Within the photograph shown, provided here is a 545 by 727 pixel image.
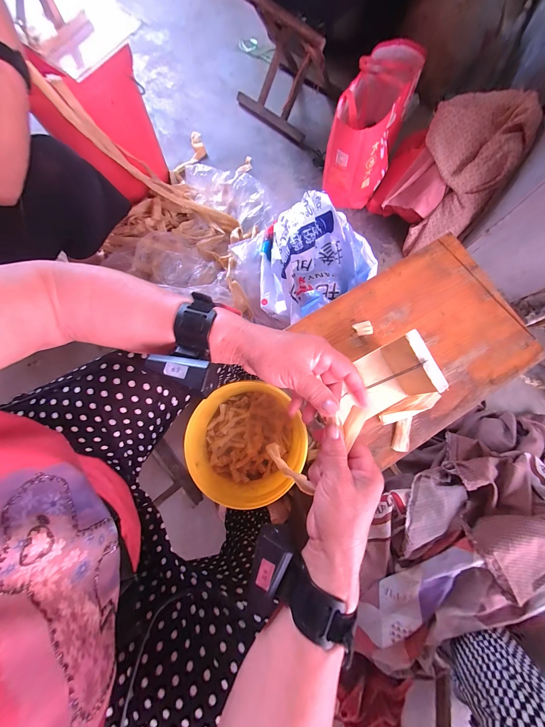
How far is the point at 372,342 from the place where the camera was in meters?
0.376

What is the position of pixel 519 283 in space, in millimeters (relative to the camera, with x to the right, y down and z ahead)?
(707, -228, 728)

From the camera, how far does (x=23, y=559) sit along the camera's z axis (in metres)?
0.168

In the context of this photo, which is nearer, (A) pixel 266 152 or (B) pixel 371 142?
(B) pixel 371 142

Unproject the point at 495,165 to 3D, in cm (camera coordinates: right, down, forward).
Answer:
(52.5, -46.6, 60.0)

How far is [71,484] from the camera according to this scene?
8.88 inches

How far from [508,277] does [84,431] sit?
3.452 feet

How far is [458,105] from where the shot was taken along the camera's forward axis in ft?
1.999

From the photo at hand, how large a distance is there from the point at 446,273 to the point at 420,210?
0.465m

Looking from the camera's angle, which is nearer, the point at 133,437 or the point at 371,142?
the point at 133,437

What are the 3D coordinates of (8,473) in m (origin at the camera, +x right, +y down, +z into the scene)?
(-0.186, 0.078, 0.179)

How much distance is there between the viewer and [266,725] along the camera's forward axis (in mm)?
189

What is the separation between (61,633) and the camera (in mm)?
173

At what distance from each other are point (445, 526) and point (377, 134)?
34.59 inches

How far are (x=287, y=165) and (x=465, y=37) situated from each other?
0.697 meters

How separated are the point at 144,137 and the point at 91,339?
81.7 centimetres

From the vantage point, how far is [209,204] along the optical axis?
0.785 m

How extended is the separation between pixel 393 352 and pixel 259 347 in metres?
0.194

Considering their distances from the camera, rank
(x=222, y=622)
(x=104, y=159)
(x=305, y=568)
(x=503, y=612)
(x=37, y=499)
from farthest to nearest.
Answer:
(x=104, y=159) → (x=503, y=612) → (x=222, y=622) → (x=305, y=568) → (x=37, y=499)

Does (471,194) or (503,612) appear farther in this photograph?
(471,194)

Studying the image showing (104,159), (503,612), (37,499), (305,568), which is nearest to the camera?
(37,499)

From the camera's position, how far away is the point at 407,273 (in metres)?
0.395

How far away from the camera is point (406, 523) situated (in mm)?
491
